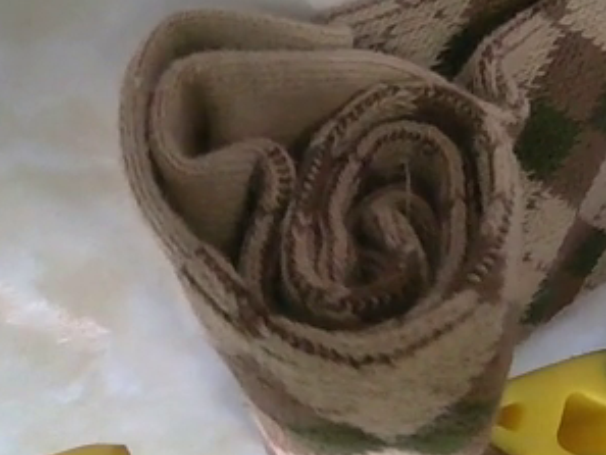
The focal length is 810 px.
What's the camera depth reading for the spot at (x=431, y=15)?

12.1 cm

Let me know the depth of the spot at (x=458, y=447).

10.8 cm

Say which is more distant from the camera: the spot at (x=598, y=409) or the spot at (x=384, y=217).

The spot at (x=598, y=409)

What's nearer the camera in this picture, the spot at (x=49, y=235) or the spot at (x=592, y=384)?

The spot at (x=49, y=235)

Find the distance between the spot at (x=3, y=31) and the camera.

9.8 cm

